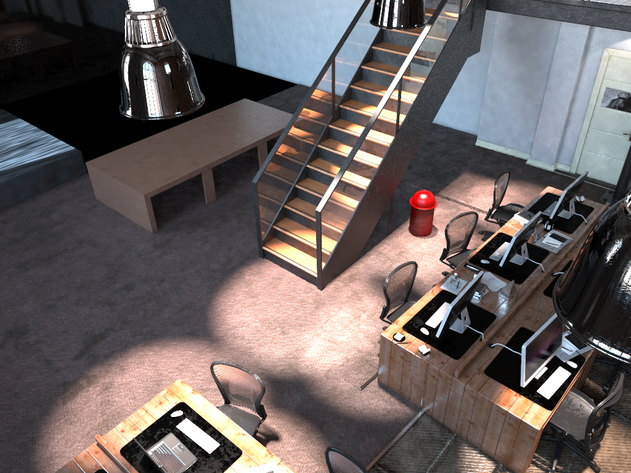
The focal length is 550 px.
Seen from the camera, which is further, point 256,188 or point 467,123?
point 467,123

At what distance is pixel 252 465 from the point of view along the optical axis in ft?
14.9

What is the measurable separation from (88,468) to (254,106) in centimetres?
787

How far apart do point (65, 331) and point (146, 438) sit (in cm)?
278

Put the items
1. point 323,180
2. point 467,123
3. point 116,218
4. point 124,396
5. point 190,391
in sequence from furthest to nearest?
point 467,123 > point 116,218 > point 323,180 > point 124,396 > point 190,391

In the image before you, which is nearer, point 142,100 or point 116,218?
point 142,100

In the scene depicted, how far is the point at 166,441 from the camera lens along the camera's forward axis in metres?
4.73

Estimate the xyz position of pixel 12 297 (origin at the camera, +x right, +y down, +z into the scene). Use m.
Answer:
(-4.15, 0.83, 7.46)

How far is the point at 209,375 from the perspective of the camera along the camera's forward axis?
20.6ft

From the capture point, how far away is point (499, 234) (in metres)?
7.18

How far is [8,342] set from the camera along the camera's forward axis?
677 cm

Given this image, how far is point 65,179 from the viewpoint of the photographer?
32.8 ft

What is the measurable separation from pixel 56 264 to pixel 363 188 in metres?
4.64

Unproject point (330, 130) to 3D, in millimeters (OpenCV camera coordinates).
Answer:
(226, -1582, 8181)

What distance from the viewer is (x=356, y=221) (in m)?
7.53

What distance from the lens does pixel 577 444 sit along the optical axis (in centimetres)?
503

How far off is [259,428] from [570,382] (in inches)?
122

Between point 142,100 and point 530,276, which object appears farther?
point 530,276

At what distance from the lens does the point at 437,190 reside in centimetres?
958

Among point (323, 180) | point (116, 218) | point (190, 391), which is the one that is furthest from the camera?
point (116, 218)

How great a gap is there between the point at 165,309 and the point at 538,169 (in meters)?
7.12

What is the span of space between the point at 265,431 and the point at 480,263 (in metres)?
3.23

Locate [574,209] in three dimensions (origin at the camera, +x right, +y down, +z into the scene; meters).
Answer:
(3.54, -0.37, 7.47)
